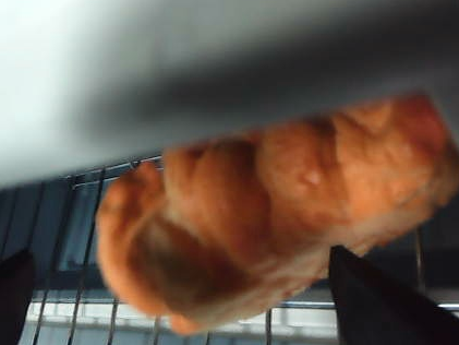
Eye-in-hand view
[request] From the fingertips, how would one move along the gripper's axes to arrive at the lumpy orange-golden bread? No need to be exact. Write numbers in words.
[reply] Right: seven millimetres, up: two millimetres, forward: seven millimetres.
